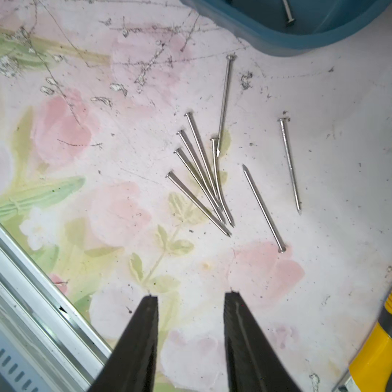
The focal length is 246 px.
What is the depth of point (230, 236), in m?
0.216
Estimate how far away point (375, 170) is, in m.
0.188
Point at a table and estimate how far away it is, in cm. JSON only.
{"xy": [353, 124], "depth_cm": 18.7}
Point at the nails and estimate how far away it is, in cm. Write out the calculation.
Pixel: (263, 208)
Edges: (245, 165), (283, 252)
Span in pixels = √((283 − 245)² + (252 − 165)²) = 95 px
Real span ≈ 7.5 cm
Depth = focal length × real span / span in pixels = 246 × 7.5 / 95 = 19.4 cm
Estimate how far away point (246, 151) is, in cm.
20.5
